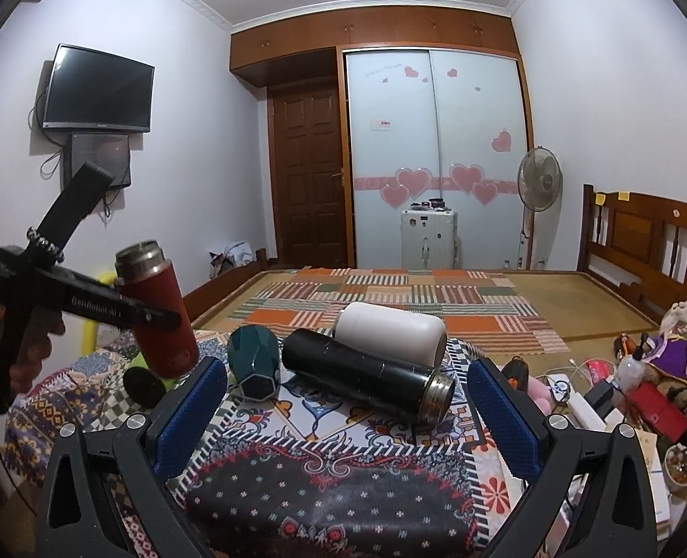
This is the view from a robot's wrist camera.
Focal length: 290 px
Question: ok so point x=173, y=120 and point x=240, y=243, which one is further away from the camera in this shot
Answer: Point x=240, y=243.

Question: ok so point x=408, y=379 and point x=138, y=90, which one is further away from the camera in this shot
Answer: Point x=138, y=90.

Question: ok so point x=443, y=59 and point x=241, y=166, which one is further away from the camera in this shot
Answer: Point x=241, y=166.

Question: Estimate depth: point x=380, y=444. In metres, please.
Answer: Around 0.25 m.

